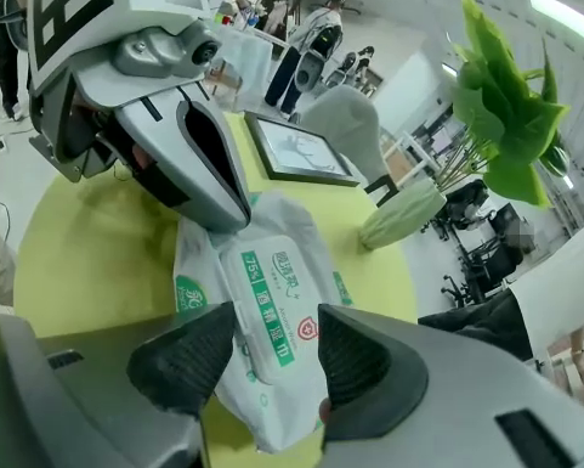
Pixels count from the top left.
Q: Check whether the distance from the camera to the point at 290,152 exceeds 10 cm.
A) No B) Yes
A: B) Yes
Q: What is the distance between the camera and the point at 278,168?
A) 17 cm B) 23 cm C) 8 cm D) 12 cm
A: B) 23 cm
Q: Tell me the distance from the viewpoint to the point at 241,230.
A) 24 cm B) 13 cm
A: B) 13 cm
